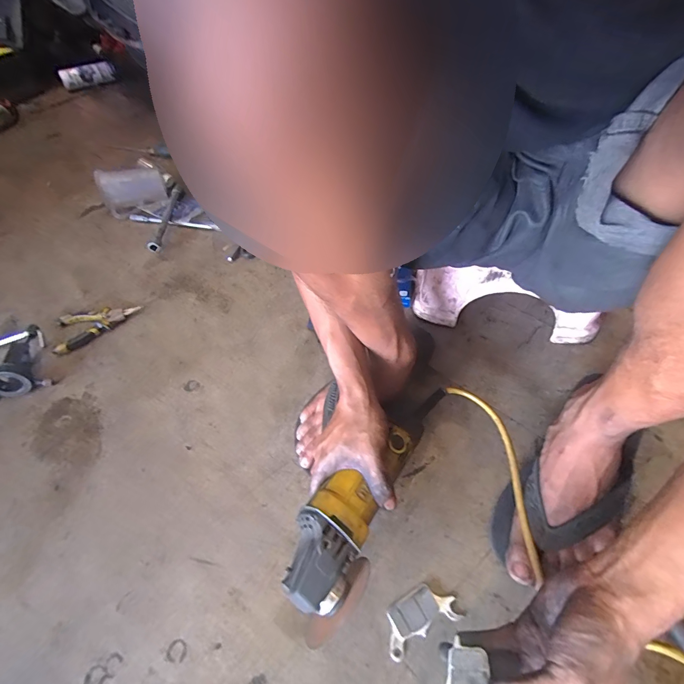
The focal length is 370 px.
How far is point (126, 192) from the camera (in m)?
0.838
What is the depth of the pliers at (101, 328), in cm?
65.1
